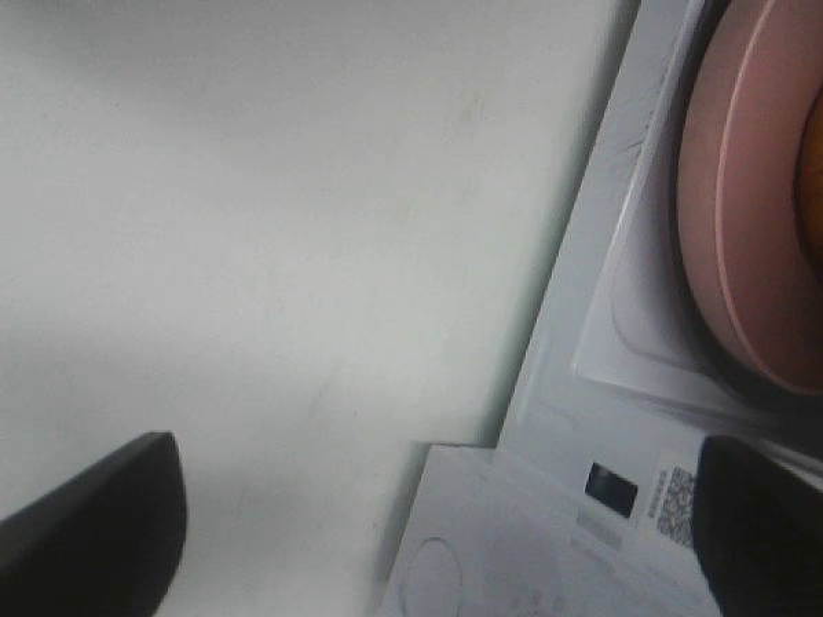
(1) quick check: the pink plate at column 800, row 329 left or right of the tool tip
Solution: right
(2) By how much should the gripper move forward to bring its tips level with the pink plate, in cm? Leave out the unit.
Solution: 18.5
